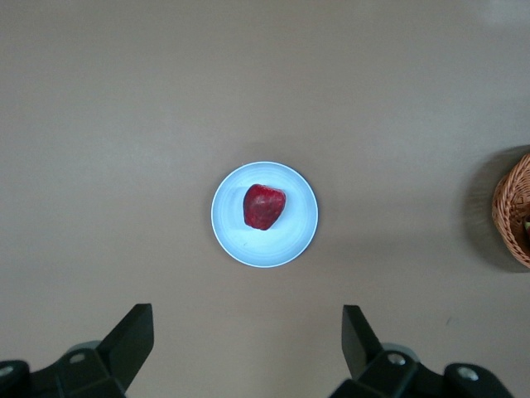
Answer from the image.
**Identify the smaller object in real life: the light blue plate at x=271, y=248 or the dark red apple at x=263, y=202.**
the dark red apple

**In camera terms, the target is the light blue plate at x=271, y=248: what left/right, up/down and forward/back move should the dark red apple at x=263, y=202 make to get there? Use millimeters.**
right by 14 mm / down by 88 mm / forward by 70 mm

